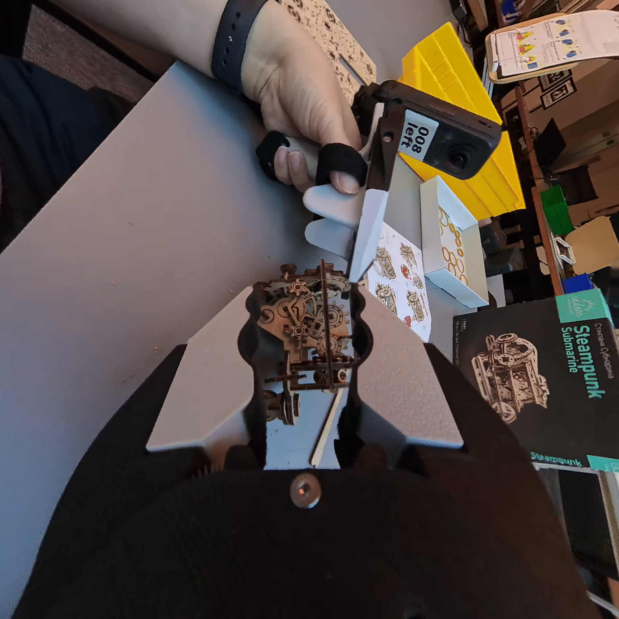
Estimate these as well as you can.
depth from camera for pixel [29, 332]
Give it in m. 0.13 metres.
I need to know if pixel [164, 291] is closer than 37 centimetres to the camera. Yes.
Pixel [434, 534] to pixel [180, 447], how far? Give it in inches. 2 inches.
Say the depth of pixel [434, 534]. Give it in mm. 44 millimetres.
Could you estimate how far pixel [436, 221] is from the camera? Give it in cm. 41 centimetres.
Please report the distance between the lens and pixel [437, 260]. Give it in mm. 392 millimetres.
